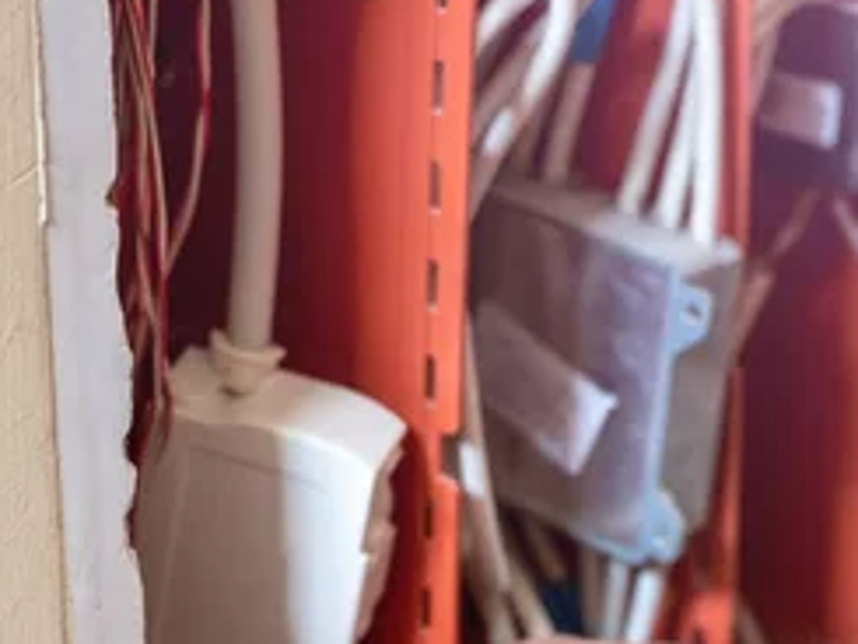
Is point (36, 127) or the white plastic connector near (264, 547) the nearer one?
The closer one is point (36, 127).
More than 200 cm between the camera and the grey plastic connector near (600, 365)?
no
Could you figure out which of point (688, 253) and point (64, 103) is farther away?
Point (688, 253), I'd say.
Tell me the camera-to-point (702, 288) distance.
It's 96.6 cm away.
